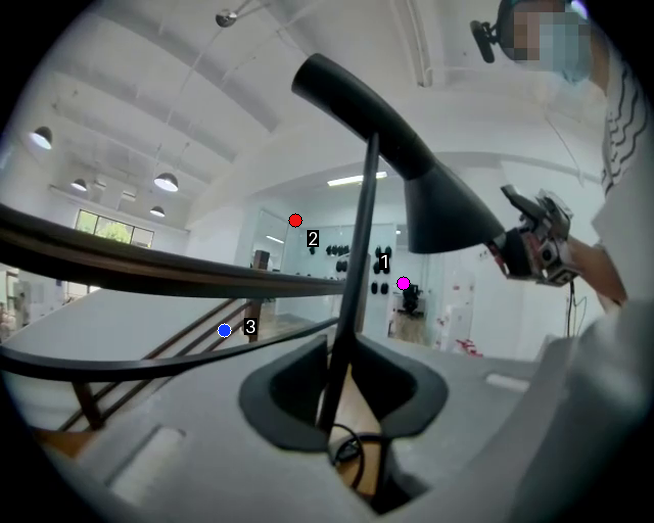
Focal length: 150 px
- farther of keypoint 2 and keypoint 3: keypoint 2
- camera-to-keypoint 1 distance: 387 centimetres
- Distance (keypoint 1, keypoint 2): 325 centimetres
